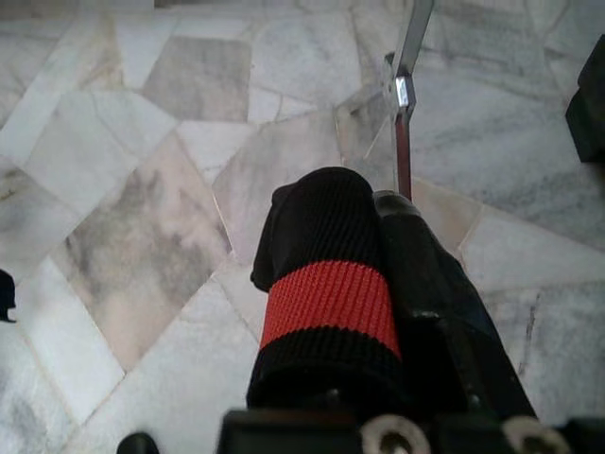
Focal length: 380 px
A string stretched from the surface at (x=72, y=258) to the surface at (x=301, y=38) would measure seventy-three centimetres.
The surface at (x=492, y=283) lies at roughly sixty-nine centimetres from the camera.
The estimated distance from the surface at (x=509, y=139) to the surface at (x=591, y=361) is forty-five centimetres.
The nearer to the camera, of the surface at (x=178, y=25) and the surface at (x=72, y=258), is the surface at (x=72, y=258).
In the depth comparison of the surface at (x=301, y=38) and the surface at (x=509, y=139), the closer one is the surface at (x=509, y=139).
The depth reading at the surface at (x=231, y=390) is sixty-six centimetres.
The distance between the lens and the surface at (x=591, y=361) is sixty-three centimetres.
